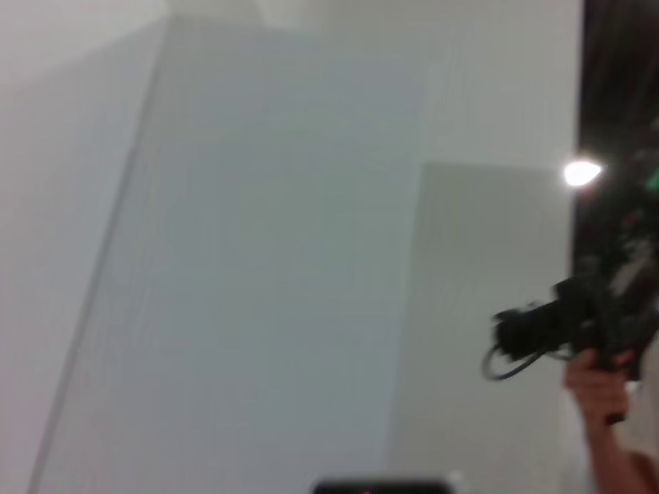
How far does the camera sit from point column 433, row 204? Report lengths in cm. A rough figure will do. 215cm
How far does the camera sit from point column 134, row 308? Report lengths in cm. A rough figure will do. 96cm
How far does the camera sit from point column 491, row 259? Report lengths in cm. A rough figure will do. 206cm
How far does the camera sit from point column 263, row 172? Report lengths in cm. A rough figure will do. 105cm
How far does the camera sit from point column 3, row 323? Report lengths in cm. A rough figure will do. 80cm
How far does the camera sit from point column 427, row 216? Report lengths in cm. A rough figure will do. 213cm
